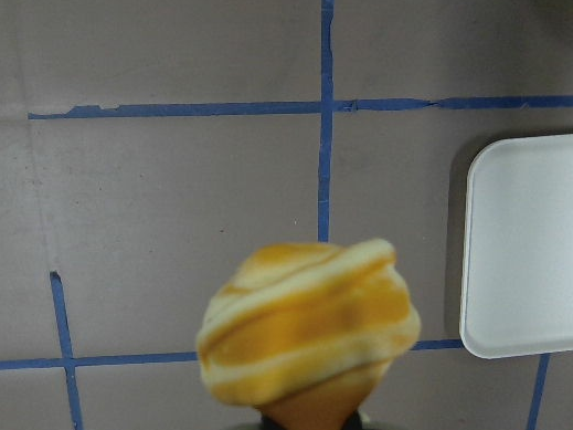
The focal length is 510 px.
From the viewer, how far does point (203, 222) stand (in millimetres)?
461

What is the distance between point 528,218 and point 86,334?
1.417ft

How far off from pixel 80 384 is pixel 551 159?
495 mm

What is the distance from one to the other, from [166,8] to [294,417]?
36.4 centimetres

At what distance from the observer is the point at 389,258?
142mm

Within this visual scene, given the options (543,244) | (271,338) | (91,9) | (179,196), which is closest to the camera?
(271,338)

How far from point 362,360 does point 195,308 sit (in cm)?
37.6

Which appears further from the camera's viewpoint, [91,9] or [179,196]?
[179,196]

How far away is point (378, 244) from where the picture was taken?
0.470 feet

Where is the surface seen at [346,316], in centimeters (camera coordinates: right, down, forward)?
(1.5, 2.5, 12.8)

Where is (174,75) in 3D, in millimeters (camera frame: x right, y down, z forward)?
(-92, -115, 420)

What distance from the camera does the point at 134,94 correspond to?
421 mm

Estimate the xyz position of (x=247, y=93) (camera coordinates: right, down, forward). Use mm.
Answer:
(-32, -102, 431)

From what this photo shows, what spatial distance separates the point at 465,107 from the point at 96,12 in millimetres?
317

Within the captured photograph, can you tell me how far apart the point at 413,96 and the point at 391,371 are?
27.5cm

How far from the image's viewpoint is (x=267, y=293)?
127 mm

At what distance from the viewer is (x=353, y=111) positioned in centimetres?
44.5

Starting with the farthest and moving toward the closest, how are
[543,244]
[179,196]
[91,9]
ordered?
[543,244] > [179,196] > [91,9]

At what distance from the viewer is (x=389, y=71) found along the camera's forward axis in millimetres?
437

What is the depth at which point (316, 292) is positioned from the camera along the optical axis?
127 mm

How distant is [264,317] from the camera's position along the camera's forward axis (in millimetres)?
124

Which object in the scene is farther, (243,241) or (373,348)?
(243,241)
